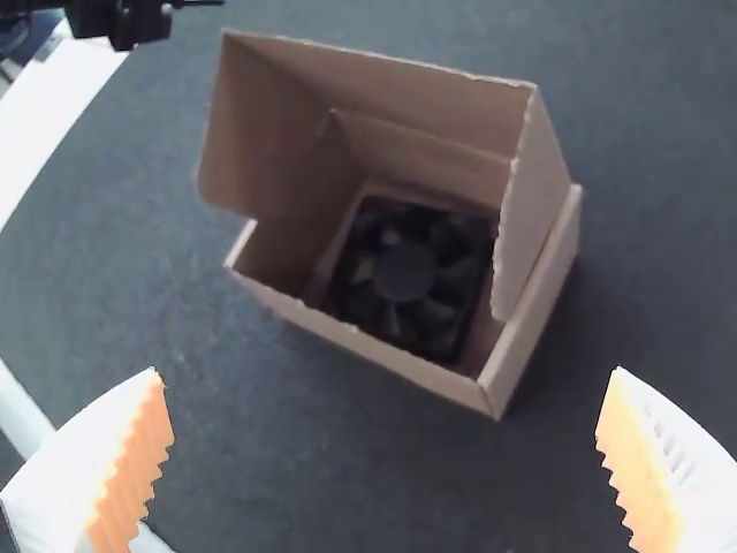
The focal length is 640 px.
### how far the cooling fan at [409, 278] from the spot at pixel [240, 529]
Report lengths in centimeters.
20.6cm

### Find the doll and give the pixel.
I can't spot any doll.

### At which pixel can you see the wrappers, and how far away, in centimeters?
I don't see the wrappers anywhere in the frame.

